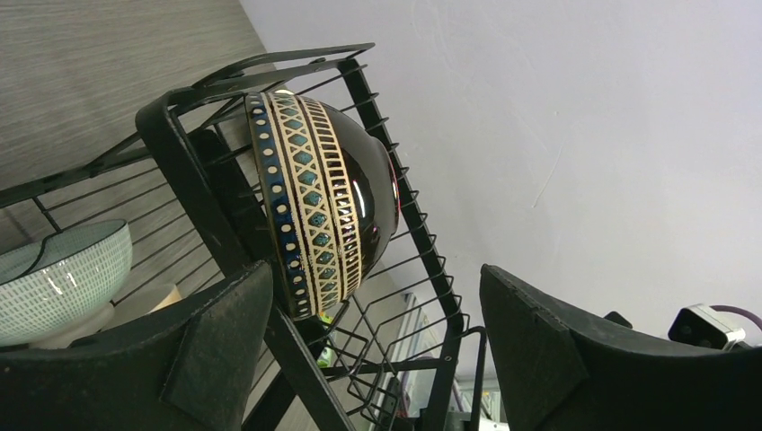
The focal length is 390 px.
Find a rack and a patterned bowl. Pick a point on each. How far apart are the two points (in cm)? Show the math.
Rack: at (183, 170), depth ≈ 15.5 cm
Patterned bowl: at (323, 165), depth ≈ 15.6 cm
Difference across the image ≈ 5.6 cm
Depth difference = 15.6 - 15.5 = 0.1 cm
Straight-line distance = sqrt(difference across the image^2 + depth difference^2) = sqrt(5.6^2 + 0.1^2) = 5.6 cm
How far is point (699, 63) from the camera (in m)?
0.518
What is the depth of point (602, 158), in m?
0.609
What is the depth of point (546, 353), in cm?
8.7
